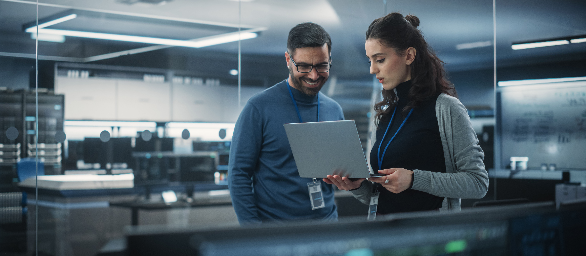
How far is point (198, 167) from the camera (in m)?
3.396
